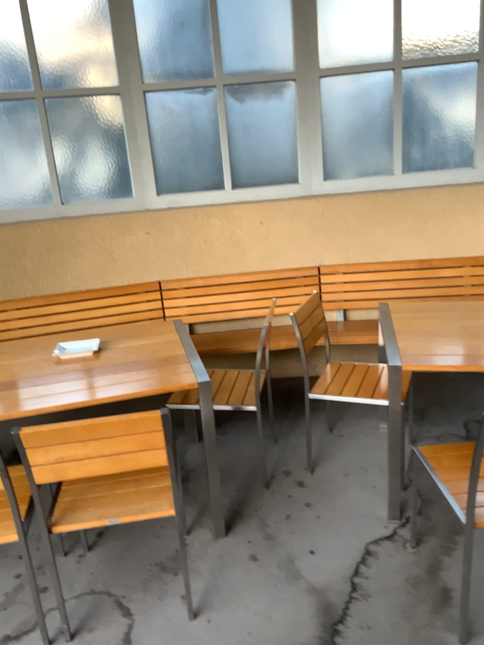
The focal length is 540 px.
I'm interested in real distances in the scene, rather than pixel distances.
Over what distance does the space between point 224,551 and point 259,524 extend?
0.22 metres

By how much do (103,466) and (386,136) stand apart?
2.84 m

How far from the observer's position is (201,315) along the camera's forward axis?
3605 millimetres

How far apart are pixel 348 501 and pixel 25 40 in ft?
10.5

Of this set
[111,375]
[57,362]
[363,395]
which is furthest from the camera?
[363,395]

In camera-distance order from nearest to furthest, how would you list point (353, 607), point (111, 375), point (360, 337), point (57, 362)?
point (353, 607) → point (111, 375) → point (57, 362) → point (360, 337)

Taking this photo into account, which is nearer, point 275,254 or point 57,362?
point 57,362

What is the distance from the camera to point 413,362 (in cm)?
214

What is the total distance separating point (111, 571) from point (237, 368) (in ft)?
5.57

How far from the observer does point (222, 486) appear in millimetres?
2613

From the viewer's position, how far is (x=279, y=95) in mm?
3523

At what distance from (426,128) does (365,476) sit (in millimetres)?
2271

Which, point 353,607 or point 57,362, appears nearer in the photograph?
point 353,607

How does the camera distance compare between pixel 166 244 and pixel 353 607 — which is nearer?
pixel 353 607

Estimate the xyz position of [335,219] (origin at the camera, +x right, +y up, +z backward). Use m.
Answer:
(0.63, 0.64, -3.58)

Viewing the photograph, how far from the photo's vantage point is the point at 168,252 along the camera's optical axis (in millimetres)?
3584

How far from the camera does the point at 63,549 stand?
2244 millimetres

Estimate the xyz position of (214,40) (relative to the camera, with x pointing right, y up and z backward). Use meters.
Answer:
(-0.17, 1.75, -3.40)

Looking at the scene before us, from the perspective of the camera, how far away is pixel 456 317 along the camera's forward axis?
2621mm

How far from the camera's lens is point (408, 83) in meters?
3.44

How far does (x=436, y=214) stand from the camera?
3504 mm

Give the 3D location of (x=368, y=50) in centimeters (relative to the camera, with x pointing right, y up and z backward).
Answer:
(81, 169, -341)

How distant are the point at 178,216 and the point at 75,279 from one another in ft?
2.59
